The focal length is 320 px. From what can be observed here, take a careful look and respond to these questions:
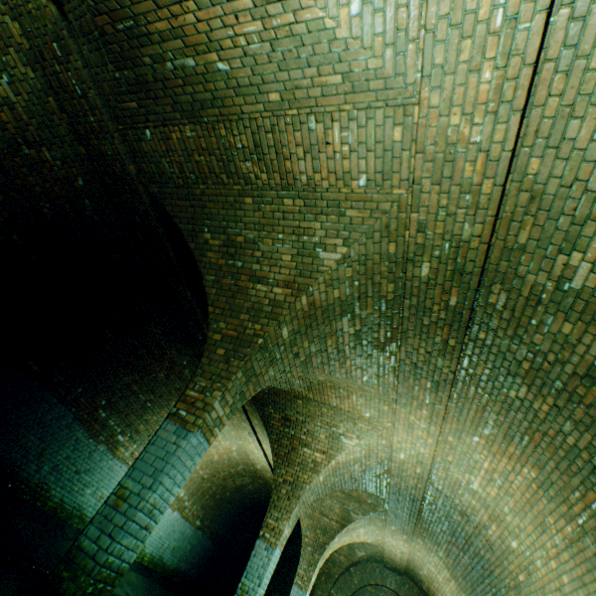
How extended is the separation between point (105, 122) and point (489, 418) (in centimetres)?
723

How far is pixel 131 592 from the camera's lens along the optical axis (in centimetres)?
892

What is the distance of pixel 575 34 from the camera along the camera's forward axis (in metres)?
2.26

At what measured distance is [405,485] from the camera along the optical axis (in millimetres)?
7928

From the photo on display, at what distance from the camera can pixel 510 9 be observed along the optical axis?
226 cm

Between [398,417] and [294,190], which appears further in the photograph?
[398,417]

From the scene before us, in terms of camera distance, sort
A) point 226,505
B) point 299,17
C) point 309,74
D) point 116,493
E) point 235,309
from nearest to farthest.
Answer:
point 299,17
point 309,74
point 116,493
point 235,309
point 226,505

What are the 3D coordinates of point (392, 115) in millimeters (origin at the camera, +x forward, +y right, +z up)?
(3075, 921, 1781)

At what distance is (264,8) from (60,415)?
855 centimetres

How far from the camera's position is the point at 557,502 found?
436cm

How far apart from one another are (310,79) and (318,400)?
616 cm

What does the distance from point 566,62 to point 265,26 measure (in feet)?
7.92

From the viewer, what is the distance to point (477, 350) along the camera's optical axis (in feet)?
14.6

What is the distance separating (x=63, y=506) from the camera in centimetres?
766

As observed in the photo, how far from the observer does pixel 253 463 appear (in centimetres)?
1227

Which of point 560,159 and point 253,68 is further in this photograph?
point 253,68

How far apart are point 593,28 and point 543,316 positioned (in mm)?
2538

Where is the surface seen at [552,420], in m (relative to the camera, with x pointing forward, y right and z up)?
(4.01, 3.15, -1.51)

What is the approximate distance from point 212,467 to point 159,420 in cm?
392

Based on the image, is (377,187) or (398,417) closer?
(377,187)

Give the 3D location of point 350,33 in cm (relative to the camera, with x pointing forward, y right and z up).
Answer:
(265, 44, 224)

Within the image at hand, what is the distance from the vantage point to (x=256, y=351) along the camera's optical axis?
4.32m

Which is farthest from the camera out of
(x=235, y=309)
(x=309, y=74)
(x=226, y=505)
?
(x=226, y=505)
